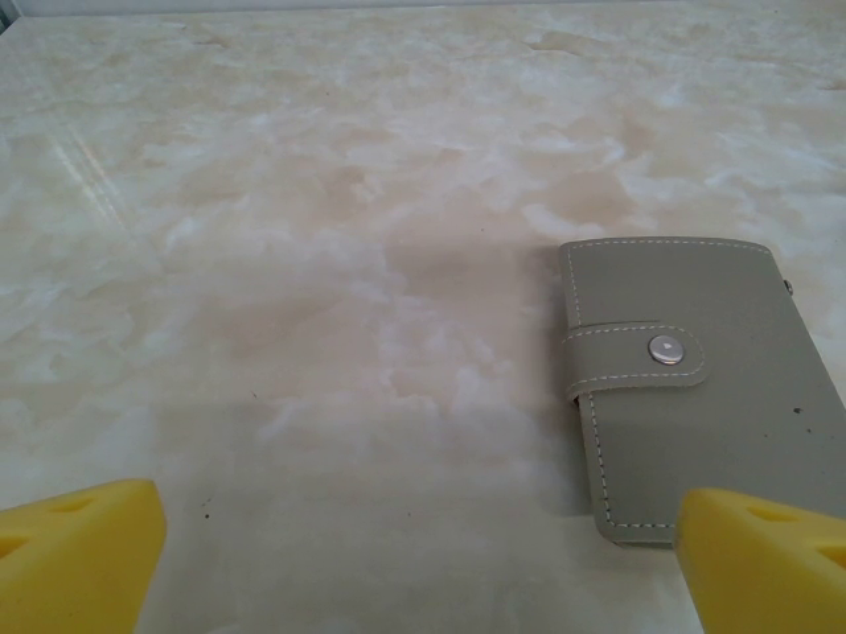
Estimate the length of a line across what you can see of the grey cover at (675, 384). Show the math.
Physical size ~ 7.8 cm
Edges: (573, 402), (820, 360)
Size in pixels = sqrt((820 - 573)**2 + (402 - 360)**2) = 251 px
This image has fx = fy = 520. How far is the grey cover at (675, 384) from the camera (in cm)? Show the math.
Distance from the camera = focal length * physical size / size in pixels = 520 * 7.8 / 251 = 16.2 cm
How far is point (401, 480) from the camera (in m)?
0.16
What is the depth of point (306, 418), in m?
0.17
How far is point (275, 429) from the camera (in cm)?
16.7
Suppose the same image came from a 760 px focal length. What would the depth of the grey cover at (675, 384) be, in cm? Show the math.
Distance from the camera = focal length * physical size / size in pixels = 760 * 7.8 / 251 = 23.6 cm
